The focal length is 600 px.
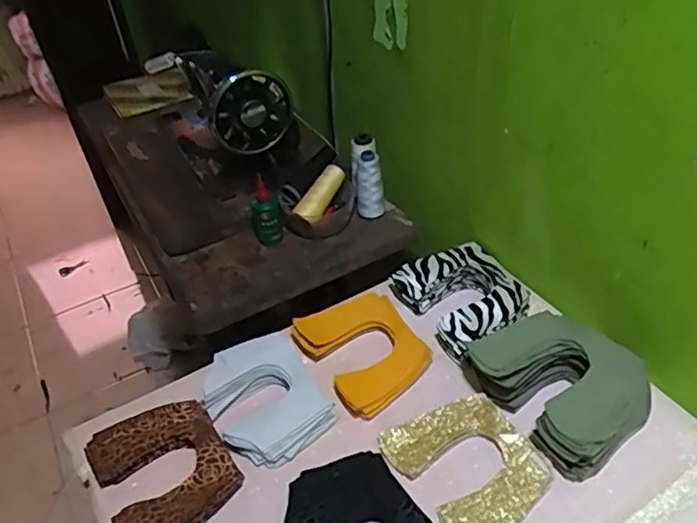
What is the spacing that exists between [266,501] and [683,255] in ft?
1.634

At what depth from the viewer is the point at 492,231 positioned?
34.88 inches

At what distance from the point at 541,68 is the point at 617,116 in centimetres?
11.2

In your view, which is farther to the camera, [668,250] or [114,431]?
[114,431]

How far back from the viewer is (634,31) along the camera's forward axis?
1.856 ft

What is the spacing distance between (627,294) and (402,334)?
0.274 m

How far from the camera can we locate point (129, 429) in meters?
0.690

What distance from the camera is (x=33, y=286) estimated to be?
2081 millimetres

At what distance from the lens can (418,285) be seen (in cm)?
80.4

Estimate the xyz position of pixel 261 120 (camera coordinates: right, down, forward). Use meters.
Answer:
(-0.146, -0.236, 1.006)

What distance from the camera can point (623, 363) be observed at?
643 mm

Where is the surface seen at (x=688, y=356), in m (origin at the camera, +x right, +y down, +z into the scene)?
(0.381, 0.106, 0.670)

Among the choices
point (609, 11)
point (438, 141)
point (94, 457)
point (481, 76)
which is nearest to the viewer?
point (609, 11)

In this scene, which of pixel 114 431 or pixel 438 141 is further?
pixel 438 141

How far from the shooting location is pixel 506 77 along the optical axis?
75.2 cm

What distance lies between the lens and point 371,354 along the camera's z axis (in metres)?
0.779

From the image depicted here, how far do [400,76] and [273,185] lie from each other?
0.962 ft

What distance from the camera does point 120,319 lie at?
84.92 inches

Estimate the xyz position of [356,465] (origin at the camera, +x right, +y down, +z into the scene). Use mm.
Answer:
(8, 216, 636)

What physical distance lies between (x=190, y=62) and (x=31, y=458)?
1.157 metres

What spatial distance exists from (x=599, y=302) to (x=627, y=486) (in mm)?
234

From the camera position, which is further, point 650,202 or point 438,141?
point 438,141

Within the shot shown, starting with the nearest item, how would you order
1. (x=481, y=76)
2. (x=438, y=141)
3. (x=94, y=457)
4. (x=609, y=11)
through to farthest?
(x=609, y=11)
(x=94, y=457)
(x=481, y=76)
(x=438, y=141)
